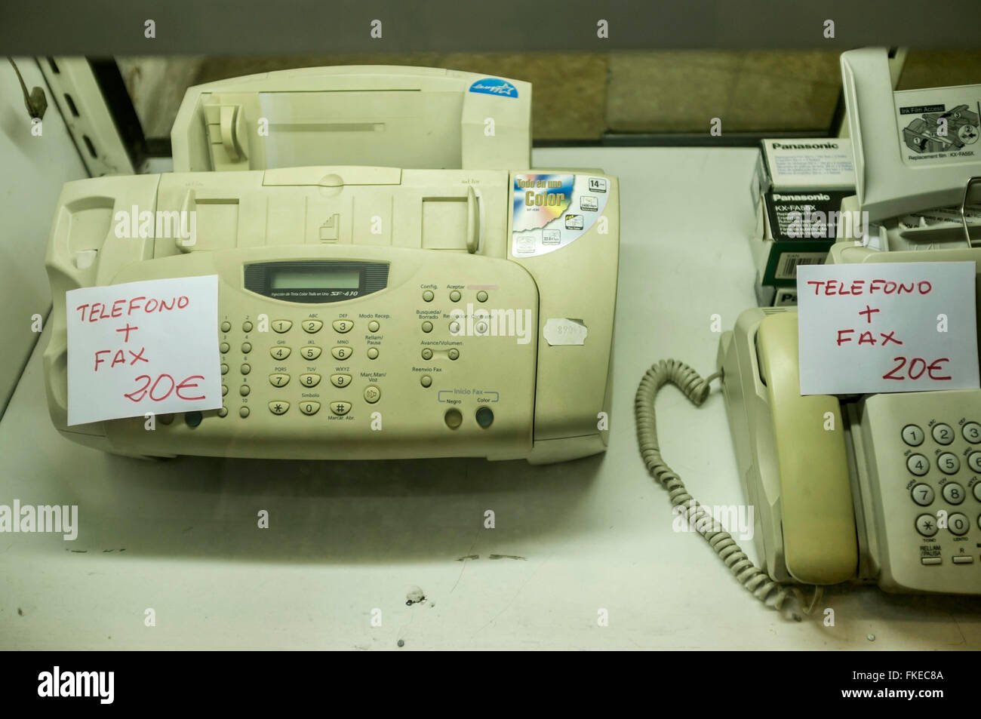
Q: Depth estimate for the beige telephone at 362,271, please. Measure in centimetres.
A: 76.2 cm.
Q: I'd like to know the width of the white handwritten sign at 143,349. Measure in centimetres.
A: 10.0 cm.
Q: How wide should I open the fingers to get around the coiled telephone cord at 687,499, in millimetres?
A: 12 mm.
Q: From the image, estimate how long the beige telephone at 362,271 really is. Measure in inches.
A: 14.6 in.
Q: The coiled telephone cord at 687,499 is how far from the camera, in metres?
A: 0.807 m.
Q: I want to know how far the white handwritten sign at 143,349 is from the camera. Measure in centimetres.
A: 74.2 cm.
